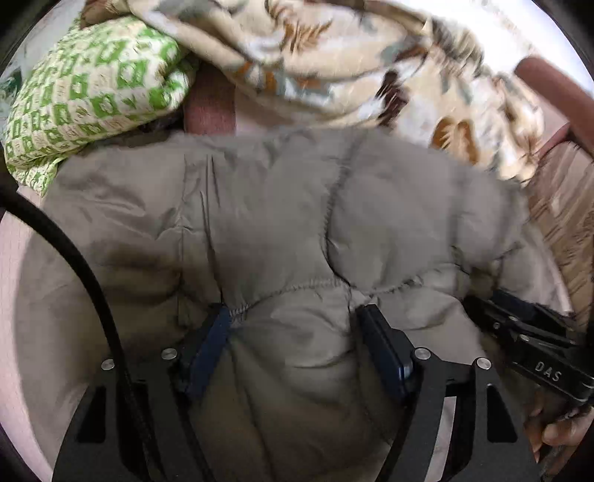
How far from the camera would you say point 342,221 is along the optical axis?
0.387 ft

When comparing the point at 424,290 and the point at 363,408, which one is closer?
the point at 363,408

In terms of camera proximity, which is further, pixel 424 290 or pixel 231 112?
pixel 231 112

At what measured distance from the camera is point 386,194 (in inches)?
4.76

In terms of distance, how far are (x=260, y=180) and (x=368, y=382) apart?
11.8 cm

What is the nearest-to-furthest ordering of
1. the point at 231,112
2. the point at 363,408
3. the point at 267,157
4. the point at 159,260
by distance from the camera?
1. the point at 363,408
2. the point at 159,260
3. the point at 267,157
4. the point at 231,112

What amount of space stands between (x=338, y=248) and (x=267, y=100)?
0.244 metres

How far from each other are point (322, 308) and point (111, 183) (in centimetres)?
13.9

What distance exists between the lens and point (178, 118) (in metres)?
0.321

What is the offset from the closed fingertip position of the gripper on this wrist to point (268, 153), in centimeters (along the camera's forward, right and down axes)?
(0.0, -1.6, -9.2)

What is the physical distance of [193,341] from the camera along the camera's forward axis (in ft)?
0.262

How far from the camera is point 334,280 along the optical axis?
0.115m

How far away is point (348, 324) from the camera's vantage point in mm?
106

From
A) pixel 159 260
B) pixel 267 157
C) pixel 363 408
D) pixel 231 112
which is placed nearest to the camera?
pixel 363 408

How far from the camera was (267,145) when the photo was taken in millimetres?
134

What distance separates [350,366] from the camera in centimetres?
9.4

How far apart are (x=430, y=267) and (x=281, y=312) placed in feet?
0.315

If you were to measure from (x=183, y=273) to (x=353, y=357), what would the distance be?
97 millimetres

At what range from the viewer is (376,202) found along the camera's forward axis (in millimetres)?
120

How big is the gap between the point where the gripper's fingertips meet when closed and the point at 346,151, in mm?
101

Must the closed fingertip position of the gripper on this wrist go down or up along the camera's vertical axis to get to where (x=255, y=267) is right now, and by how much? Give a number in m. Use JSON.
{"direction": "up", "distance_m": 0.025}

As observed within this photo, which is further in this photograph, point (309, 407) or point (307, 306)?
point (307, 306)

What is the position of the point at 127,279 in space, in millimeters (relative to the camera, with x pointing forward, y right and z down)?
(95, -88, 17)

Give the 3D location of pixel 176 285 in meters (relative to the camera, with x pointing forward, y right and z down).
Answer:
(0.111, -0.065, 0.021)

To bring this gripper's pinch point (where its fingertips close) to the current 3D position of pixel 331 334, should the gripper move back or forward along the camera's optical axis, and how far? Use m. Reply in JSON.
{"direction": "back", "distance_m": 0.029}

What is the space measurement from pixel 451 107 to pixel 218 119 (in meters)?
0.397

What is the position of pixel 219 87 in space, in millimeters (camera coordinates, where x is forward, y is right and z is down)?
(257, -110, -231)
